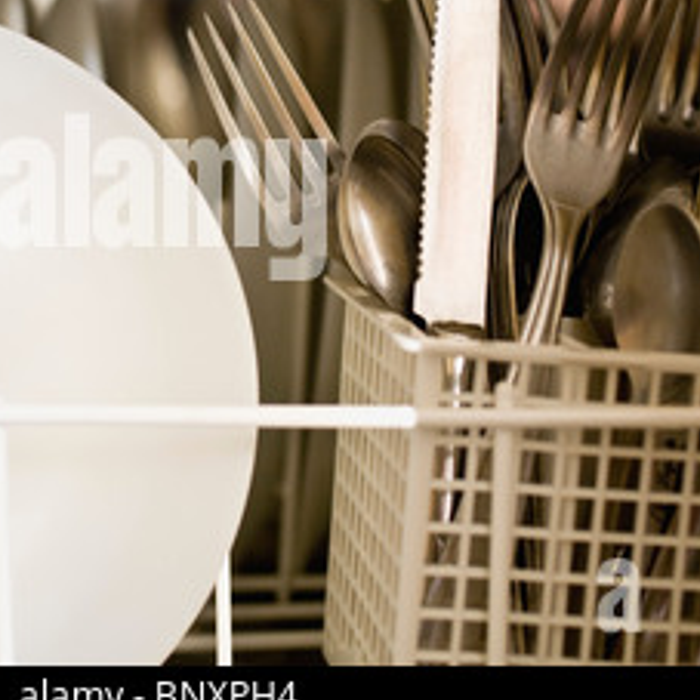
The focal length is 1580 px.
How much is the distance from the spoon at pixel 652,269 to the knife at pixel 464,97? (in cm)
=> ~5.9 cm
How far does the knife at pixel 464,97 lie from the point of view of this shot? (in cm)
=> ~35.5 cm
